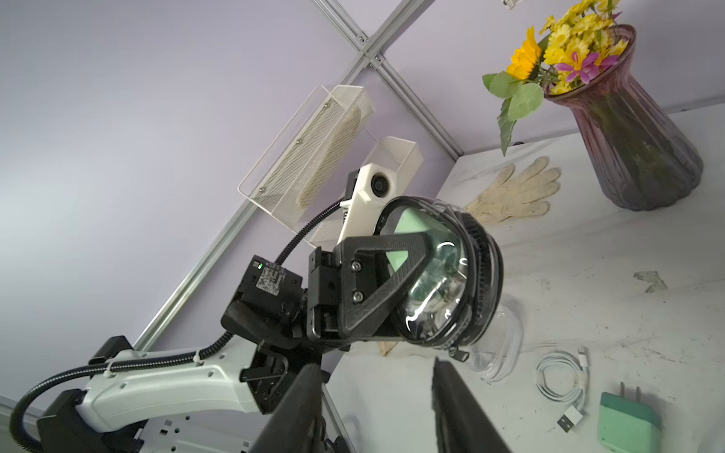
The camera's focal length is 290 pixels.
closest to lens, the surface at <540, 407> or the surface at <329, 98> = surface at <540, 407>
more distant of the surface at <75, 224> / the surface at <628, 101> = surface at <75, 224>
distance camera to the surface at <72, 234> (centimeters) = 58.5
